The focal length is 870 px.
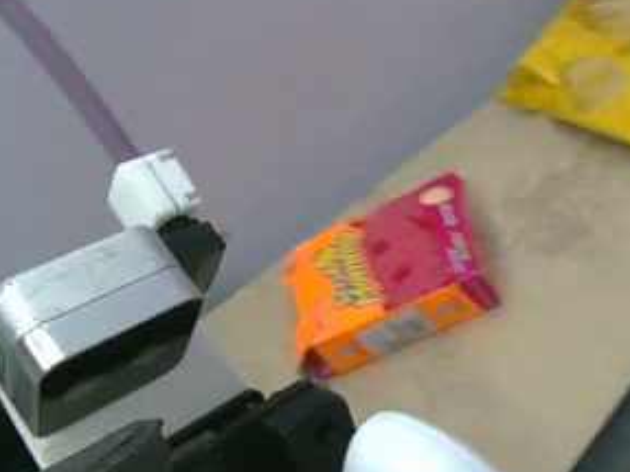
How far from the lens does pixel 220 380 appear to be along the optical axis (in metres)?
0.24

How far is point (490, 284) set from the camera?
579mm

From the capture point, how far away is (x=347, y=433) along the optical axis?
0.757 ft

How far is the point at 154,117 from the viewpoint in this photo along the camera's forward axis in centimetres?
68.1

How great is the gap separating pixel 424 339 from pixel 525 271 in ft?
0.28

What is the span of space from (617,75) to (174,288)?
49.3 centimetres

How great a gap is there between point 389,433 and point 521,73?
21.73 inches

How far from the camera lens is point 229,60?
673 mm

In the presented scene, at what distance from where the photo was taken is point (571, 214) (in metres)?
0.60

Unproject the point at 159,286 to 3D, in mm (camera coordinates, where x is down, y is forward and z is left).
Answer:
(12, 199, 34)

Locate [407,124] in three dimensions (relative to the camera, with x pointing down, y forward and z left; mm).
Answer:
(-94, 748, -80)

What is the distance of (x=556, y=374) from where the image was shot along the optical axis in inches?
20.86

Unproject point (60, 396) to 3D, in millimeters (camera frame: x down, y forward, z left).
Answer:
(36, 197, 56)

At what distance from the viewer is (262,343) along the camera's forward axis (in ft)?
2.30

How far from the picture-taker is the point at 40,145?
0.67m

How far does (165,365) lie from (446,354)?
389mm
